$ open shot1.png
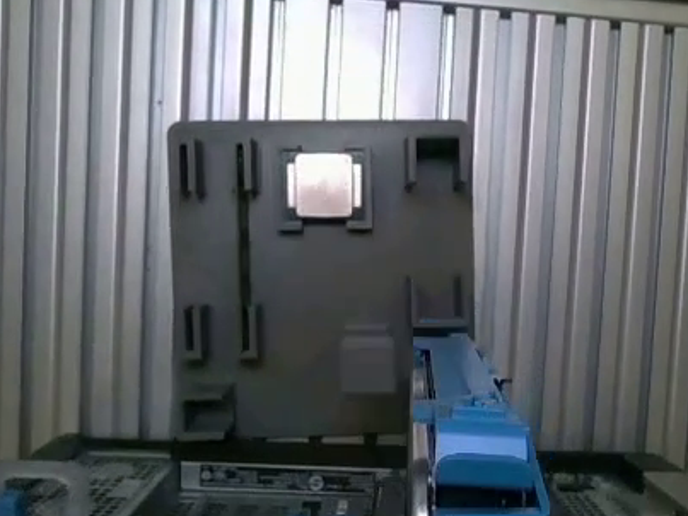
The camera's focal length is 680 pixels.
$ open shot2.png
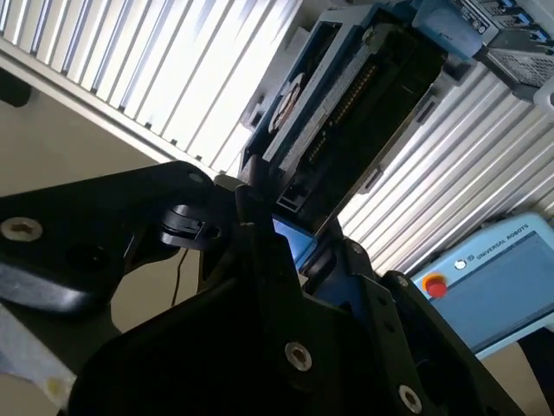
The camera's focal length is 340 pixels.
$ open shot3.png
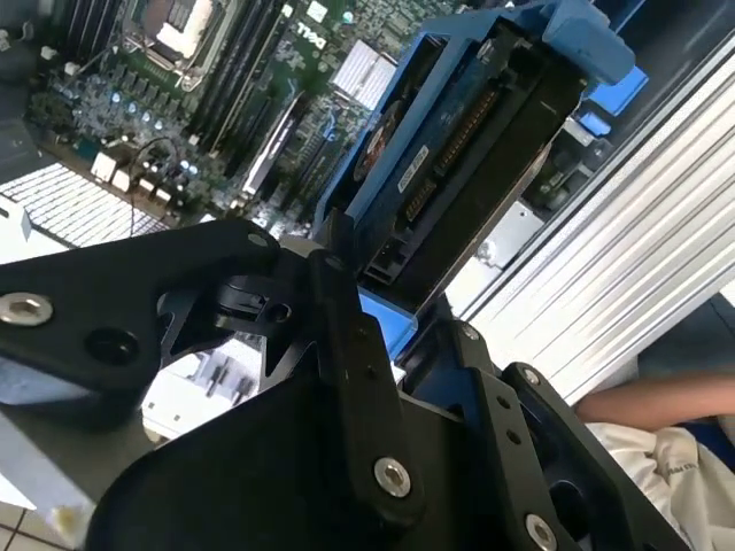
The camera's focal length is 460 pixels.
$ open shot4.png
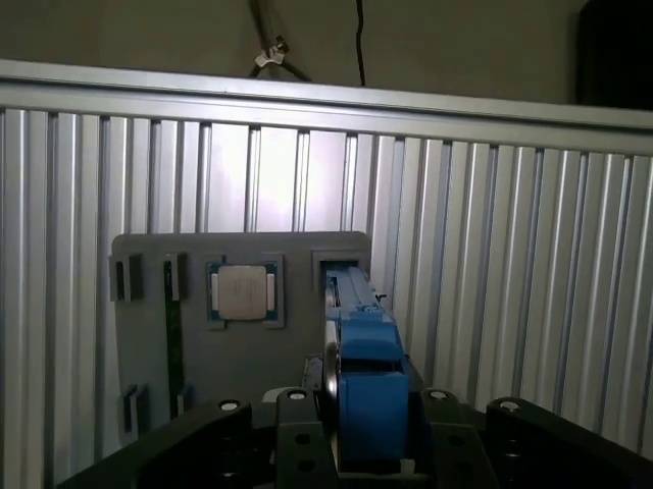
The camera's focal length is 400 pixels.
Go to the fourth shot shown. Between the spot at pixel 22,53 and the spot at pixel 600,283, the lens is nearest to the spot at pixel 600,283.
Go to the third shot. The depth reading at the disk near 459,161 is 120 mm.
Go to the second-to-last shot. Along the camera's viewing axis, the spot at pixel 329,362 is 82 mm out.
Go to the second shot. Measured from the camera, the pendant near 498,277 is 520 mm away.
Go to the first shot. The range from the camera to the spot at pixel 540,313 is 471 mm.
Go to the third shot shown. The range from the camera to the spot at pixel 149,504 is 54 mm.
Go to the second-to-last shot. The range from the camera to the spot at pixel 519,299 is 518 mm.
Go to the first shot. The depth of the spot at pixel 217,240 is 467 mm.
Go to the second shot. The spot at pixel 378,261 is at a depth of 556 mm.
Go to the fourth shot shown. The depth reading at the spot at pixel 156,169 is 321 mm.
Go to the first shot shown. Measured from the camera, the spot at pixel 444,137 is 454 mm away.
